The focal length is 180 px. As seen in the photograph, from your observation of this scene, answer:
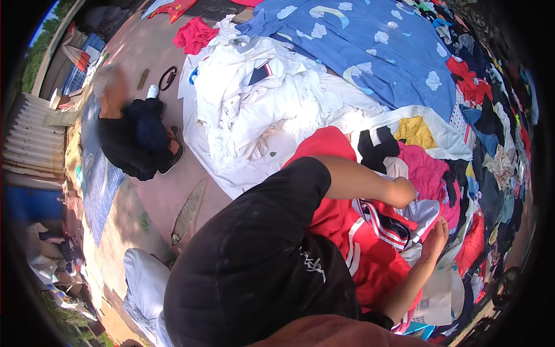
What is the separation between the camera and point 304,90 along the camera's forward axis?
88.4 centimetres

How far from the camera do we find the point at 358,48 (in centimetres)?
87.9

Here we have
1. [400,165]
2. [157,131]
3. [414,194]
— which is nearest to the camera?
[414,194]

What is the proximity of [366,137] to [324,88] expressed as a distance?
364 millimetres

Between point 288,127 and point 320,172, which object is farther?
point 288,127

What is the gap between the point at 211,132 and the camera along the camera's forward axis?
961 mm

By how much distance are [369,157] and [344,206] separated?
508 millimetres

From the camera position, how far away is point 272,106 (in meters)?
0.843

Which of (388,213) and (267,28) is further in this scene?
(267,28)

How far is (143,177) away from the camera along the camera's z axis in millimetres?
910

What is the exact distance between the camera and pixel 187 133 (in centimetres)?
113.4

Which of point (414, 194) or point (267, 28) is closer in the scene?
point (414, 194)

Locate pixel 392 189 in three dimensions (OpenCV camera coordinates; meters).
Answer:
(0.299, 0.062, 0.372)

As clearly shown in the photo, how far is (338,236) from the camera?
18.54 inches

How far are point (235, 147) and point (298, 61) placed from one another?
0.583 metres

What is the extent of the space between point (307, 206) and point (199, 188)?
37.29 inches

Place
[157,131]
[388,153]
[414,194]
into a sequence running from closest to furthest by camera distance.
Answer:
[414,194] < [388,153] < [157,131]

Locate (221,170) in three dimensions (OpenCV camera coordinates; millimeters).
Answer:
(-312, 34, 1020)

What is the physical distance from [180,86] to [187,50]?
372 millimetres

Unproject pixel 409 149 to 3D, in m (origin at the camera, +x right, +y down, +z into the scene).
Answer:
(0.708, -0.082, 0.731)

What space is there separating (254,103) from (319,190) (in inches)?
25.27

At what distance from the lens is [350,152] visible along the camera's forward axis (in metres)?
0.430

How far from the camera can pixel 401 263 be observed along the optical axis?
0.431 metres
